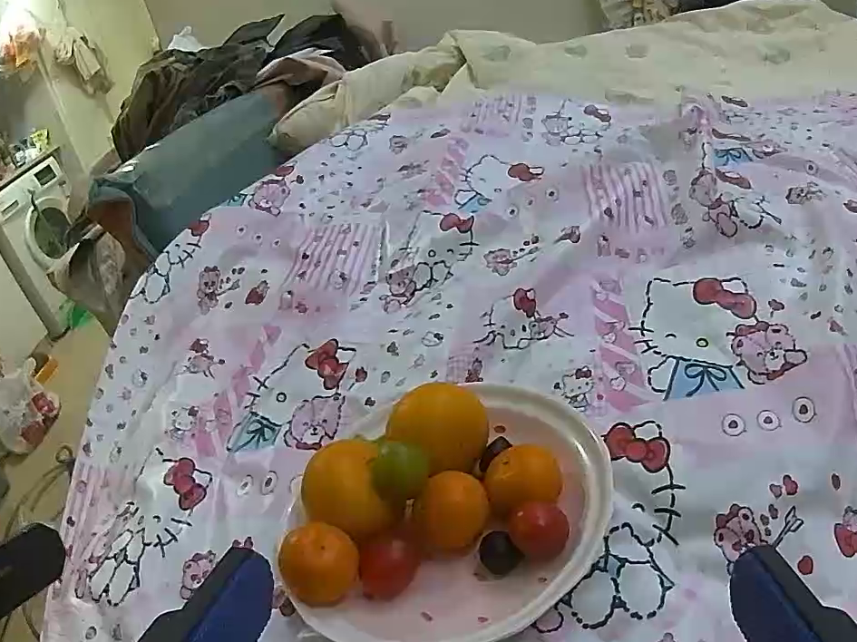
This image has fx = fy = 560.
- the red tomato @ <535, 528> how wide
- I'd put it at 3.2 cm.
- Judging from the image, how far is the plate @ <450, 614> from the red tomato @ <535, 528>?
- About 6.5 cm.
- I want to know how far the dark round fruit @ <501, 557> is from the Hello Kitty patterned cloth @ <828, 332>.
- 25.0 cm
